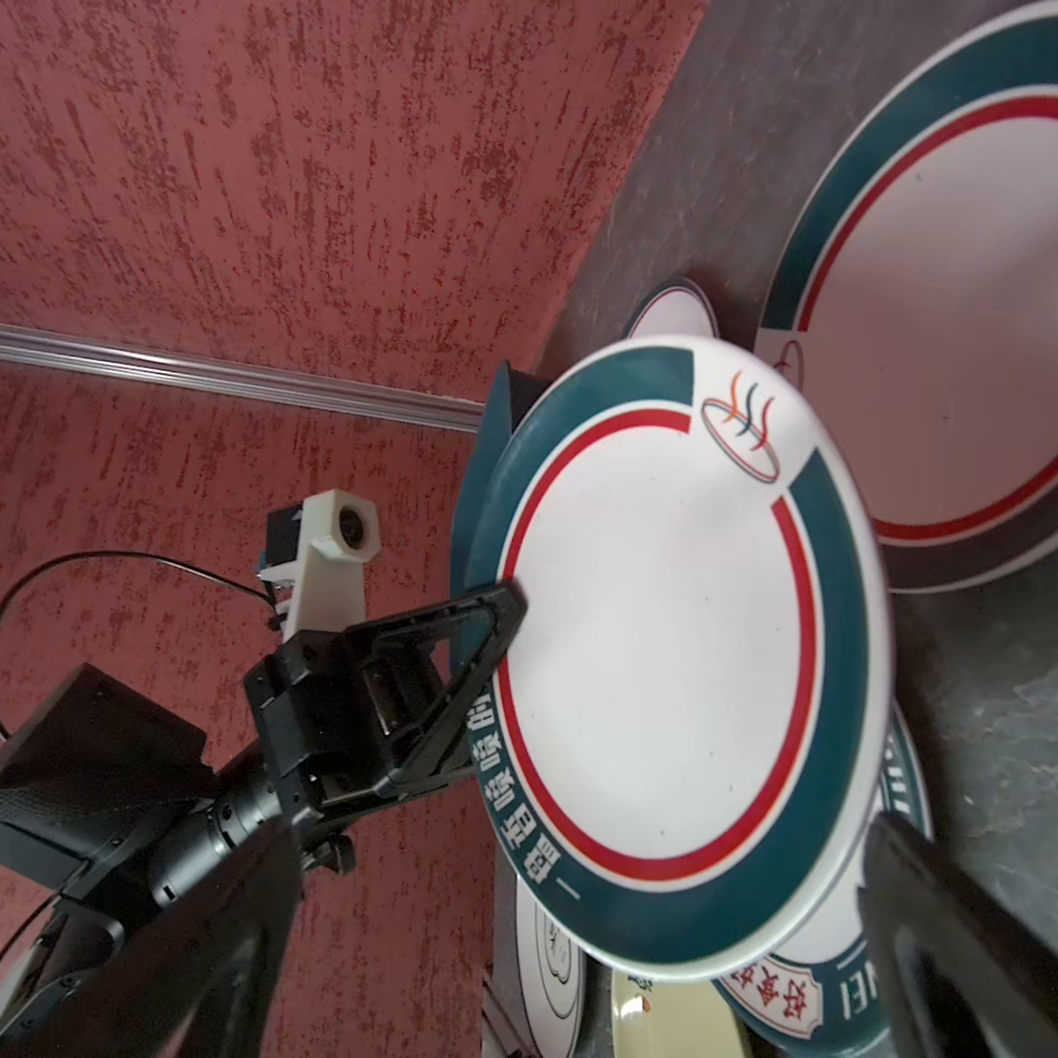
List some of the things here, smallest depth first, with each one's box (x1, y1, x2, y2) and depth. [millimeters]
white oval plate: [466, 336, 892, 980]; 183 mm
white oval plate: [624, 276, 718, 339]; 393 mm
white oval plate: [516, 880, 587, 1058]; 511 mm

